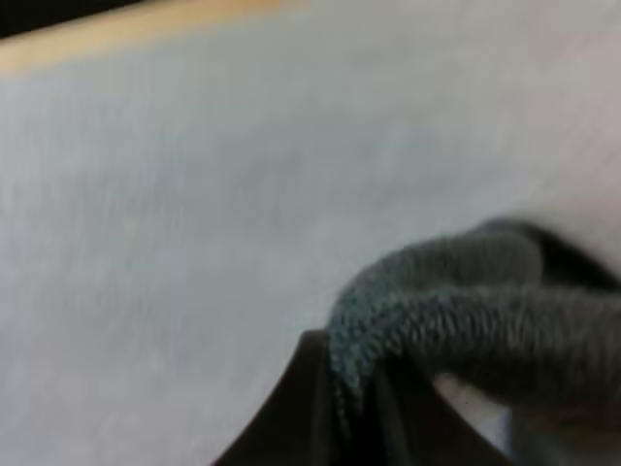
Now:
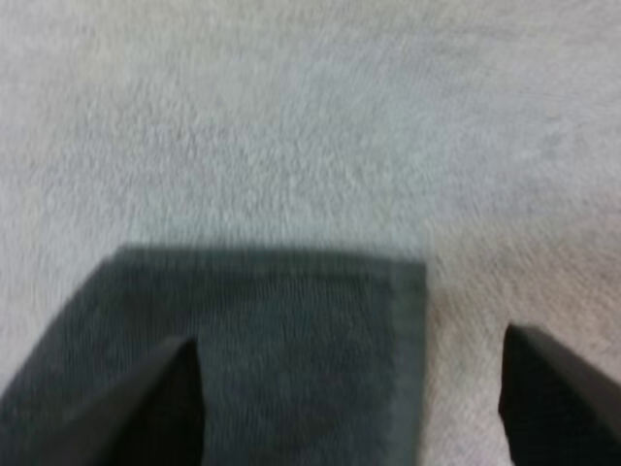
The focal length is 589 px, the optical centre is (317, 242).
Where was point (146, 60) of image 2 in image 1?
[119, 260]
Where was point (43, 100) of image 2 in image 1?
[47, 300]
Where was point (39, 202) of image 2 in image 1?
[55, 366]
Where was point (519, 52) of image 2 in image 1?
[327, 218]
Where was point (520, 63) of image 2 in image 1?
[329, 223]
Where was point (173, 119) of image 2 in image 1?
[144, 291]
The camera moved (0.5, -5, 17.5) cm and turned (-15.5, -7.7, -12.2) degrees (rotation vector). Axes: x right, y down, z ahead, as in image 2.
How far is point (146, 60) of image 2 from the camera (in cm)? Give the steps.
In image 1: (119, 260)
Lens distortion: small
With the camera's turn undone = (119, 260) rotated by (15.5, 7.7, 12.2) degrees = (216, 66)
Parallax in x = 216 − 146 = 70 px
Pixels from centre = 216 − 317 = -101 px
Depth = (focal length × move right − pixels from centre × move ahead) ÷ parallax = (589 × 0.5 − (-101) × 17.5) ÷ 70 = (294.5 − (-1767.5)) ÷ 70 = 2062 ÷ 70 = 29.5 cm
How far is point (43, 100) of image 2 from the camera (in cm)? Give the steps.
In image 1: (47, 300)
Lens distortion: small
With the camera's turn undone = (47, 300) rotated by (15.5, 7.7, 12.2) degrees = (144, 93)
Parallax in x = 144 − 43 = 101 px
Pixels from centre = 144 − 317 = -173 px
Depth = (focal length × move right − pixels from centre × move ahead) ÷ parallax = (589 × 0.5 − (-173) × 17.5) ÷ 101 = (294.5 − (-3027.5)) ÷ 101 = 3322 ÷ 101 = 32.9 cm
